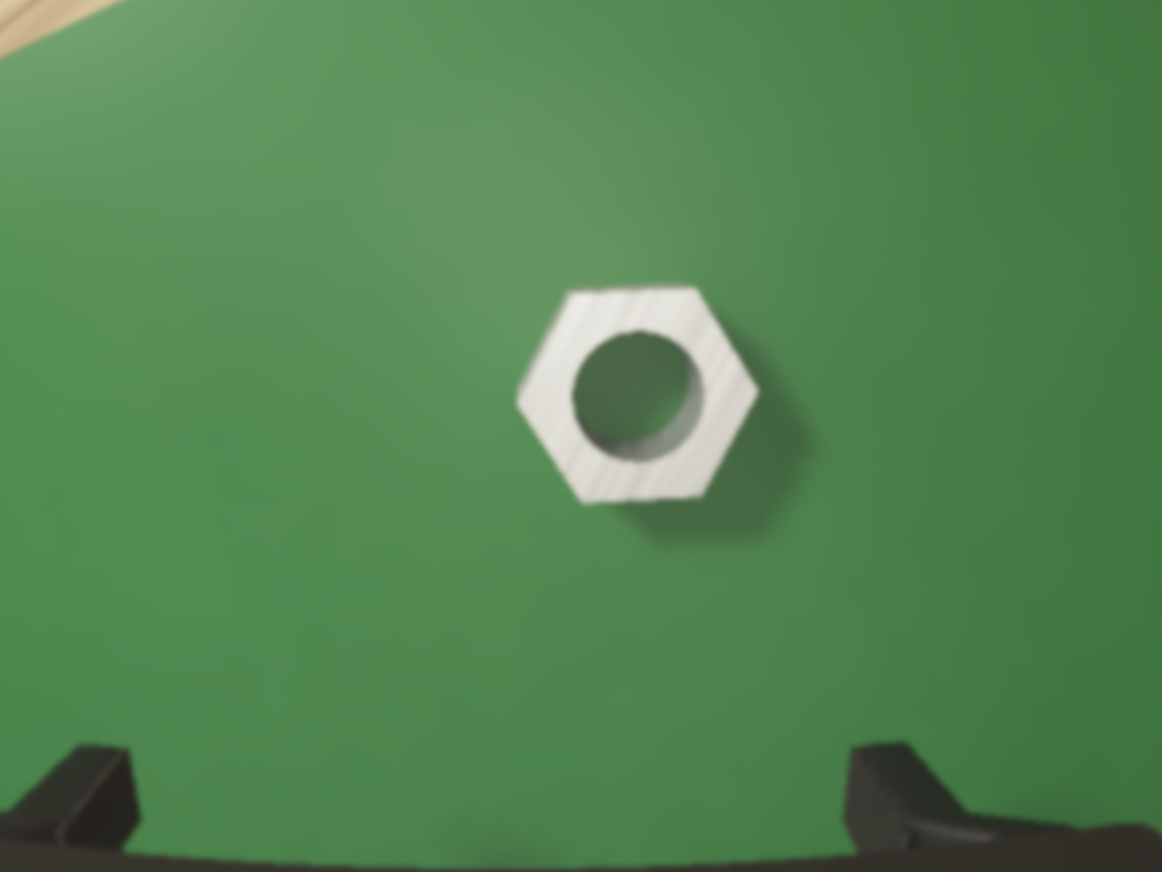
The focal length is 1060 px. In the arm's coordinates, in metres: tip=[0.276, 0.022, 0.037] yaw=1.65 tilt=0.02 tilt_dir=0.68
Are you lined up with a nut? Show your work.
Nut: at (666, 450)
Where the gripper would land: (498, 615)
Gap right in the picture: about 0.034 m
Gap up in the picture: about 0.038 m
Picture right, in the arm's axes = (cos(yaw), sin(yaw)) = (cos(1.65), sin(1.65)) = (-0.079, 0.997)
Picture up, in the arm's axes = (-sin(yaw), cos(yaw)) = (-0.997, -0.079)
Move = gap right * picture right + gap up * picture up = 0.034 * (-0.079, 0.997) + 0.038 * (-0.997, -0.079) = (-0.041, 0.031) m
Target = tip + move = (0.276, 0.022) + (-0.041, 0.031) = (0.235, 0.053) m
Distance to move = sqrt((-0.041)^2 + 0.031^2) = 0.051 m
Lined up (within 0.02 m)? 0.051 >= 0.02, so no
